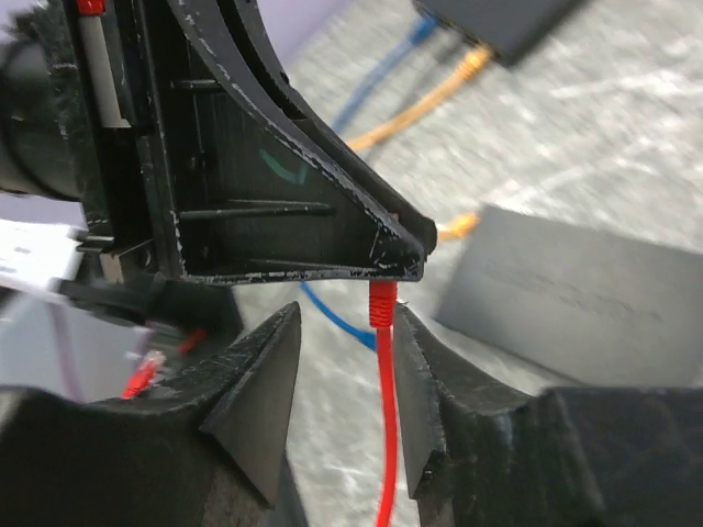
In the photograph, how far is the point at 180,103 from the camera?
12.9 centimetres

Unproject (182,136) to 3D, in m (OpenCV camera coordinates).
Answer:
(-0.054, -0.038, 0.131)

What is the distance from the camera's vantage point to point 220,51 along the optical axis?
0.120 m

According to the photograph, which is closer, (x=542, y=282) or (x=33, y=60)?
(x=33, y=60)

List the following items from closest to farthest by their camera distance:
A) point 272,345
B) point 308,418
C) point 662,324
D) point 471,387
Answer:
point 471,387, point 272,345, point 662,324, point 308,418

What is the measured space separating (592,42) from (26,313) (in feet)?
2.824

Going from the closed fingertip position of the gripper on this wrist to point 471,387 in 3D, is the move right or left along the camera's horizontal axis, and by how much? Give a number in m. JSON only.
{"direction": "right", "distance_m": 0.026}

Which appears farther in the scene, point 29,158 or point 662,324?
point 662,324

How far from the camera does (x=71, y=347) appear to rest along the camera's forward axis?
59.6 centimetres

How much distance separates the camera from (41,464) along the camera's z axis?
3.5 centimetres

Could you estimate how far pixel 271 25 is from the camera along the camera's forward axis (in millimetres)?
578

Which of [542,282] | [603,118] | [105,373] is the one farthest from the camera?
[105,373]

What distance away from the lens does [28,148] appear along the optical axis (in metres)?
0.139

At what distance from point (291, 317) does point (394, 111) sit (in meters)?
0.366

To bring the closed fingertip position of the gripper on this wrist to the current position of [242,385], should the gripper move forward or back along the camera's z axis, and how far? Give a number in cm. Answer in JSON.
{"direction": "back", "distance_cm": 6.9}

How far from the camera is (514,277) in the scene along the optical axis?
0.304 m

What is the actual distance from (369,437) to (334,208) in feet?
0.852

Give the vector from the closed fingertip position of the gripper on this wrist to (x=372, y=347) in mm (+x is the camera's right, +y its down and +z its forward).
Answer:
(17, 55, 217)

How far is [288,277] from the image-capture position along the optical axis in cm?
14.4

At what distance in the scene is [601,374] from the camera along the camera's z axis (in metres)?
0.258

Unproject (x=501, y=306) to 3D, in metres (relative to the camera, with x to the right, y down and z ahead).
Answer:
(0.099, 0.032, 0.302)

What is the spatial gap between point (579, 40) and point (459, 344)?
28.1 centimetres

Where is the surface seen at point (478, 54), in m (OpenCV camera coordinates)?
(0.110, -0.192, 0.398)

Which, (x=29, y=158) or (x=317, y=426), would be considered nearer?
(x=29, y=158)

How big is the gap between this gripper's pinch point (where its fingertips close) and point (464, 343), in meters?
0.206

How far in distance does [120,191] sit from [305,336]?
296mm

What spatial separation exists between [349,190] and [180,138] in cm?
5.3
